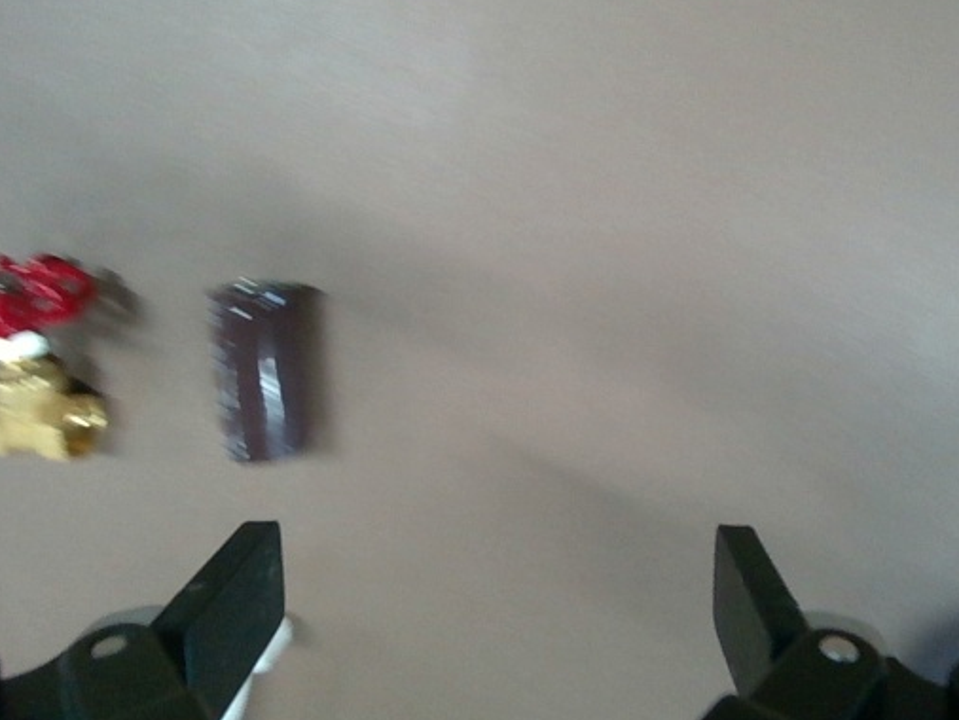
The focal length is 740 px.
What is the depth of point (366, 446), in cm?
28.1
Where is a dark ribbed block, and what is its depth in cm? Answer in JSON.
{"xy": [266, 370], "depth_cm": 25.5}
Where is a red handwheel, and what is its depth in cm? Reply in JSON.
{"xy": [27, 290], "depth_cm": 24.9}
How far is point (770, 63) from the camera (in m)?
0.254
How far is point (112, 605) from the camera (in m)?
0.297
